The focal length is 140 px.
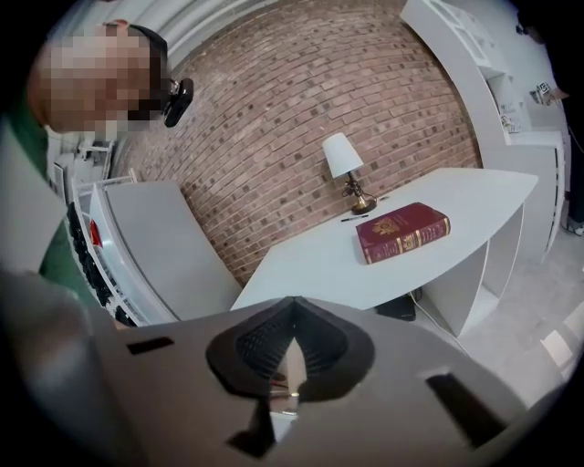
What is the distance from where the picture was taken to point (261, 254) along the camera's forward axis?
93.4cm

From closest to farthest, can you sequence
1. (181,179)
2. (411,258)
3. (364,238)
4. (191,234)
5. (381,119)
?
(411,258)
(364,238)
(381,119)
(191,234)
(181,179)

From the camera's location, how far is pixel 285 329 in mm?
91

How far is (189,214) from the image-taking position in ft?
2.602

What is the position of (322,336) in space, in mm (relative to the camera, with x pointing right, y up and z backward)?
(17, -66, -70)

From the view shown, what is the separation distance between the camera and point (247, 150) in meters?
0.720

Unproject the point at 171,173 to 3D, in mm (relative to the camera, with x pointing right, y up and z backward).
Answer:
(-970, 431, -820)

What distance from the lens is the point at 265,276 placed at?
543 mm

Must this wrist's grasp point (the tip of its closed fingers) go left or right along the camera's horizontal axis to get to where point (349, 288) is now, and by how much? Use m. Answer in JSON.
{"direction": "right", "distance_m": 0.128}

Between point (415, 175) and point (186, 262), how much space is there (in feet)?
4.653

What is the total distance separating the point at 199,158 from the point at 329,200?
0.902m

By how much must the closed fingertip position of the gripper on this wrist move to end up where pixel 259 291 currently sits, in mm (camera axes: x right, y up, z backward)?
(-119, -173, -354)

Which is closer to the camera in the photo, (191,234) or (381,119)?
(381,119)

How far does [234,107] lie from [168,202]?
71.0cm

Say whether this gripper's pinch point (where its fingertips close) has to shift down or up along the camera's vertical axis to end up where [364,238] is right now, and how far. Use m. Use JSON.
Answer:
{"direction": "up", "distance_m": 0.026}

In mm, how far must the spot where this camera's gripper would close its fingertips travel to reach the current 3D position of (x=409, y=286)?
241

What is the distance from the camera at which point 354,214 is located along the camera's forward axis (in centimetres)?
65.1

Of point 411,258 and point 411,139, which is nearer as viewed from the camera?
point 411,258

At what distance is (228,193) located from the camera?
32.32 inches

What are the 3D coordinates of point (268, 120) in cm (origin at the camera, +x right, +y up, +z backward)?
(-14.6, 60.8, -65.1)

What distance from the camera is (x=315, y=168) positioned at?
71.3 centimetres

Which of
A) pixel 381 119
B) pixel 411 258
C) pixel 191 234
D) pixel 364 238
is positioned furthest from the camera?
pixel 191 234

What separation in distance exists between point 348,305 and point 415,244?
0.205 meters

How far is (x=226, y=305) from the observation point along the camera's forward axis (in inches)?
29.94

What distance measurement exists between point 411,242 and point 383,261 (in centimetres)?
7.9

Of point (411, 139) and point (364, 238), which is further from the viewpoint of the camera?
point (411, 139)

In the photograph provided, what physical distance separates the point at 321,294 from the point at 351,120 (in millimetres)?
831
